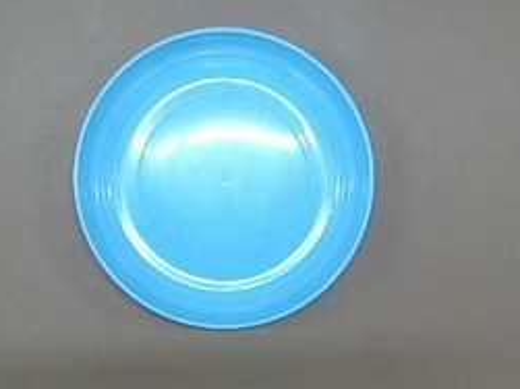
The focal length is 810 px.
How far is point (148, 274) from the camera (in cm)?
54.0
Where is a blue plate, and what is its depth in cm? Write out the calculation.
Pixel: (224, 156)
Endpoints: (118, 72), (330, 284)
Span in the image = sqrt((330 - 118)**2 + (284 - 72)**2) = 300 px
Actual span ~ 19.9 cm
Depth = focal length * actual span / span in the image = 810 * 19.9 / 300 = 53.7 cm
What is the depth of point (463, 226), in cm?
56.1
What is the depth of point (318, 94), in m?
0.54
